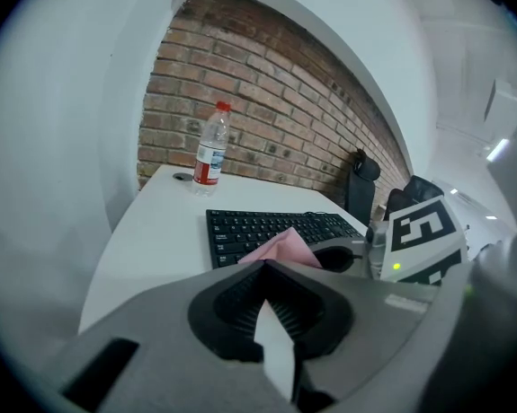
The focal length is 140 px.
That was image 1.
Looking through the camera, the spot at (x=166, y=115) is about 340 mm away.
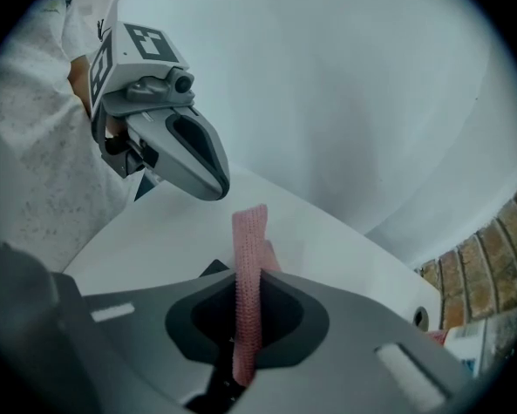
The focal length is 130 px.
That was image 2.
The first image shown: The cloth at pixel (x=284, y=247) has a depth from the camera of 159 mm.
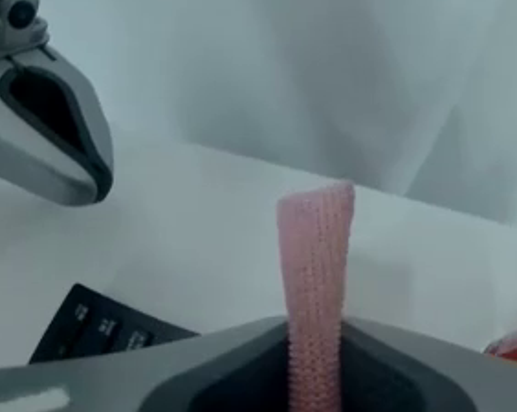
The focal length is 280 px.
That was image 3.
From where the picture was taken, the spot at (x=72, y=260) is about 191 mm away.
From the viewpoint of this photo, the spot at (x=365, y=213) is 211 mm away.
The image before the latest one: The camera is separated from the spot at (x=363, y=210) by 293 mm.
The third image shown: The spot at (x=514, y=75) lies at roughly 190 mm from the camera.
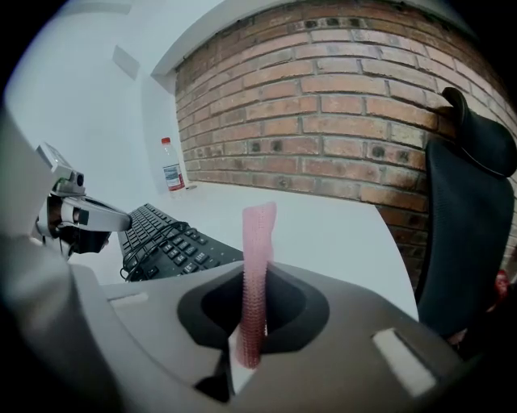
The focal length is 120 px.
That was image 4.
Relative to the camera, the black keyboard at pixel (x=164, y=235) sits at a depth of 180 mm.
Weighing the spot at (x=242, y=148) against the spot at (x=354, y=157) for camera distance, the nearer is the spot at (x=354, y=157).
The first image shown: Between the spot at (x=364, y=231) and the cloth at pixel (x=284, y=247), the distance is 519 mm.
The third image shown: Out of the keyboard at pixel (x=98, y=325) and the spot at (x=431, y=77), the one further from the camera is the spot at (x=431, y=77).
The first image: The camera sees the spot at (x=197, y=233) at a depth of 225 mm.
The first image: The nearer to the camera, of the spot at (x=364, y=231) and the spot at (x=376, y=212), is the spot at (x=364, y=231).
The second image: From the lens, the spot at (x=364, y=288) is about 129 mm away.
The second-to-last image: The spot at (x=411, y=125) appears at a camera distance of 292 mm.
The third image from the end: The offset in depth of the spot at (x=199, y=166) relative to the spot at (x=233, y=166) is -148 mm.
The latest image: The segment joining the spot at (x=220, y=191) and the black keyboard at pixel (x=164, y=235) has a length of 294 mm.
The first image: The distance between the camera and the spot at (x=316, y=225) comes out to 326 mm.
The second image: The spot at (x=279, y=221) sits 181 mm from the camera.
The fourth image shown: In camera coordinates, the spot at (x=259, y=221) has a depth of 95 mm.
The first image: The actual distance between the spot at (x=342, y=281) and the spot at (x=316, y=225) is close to 282 mm.
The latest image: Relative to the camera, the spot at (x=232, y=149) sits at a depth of 453 mm.
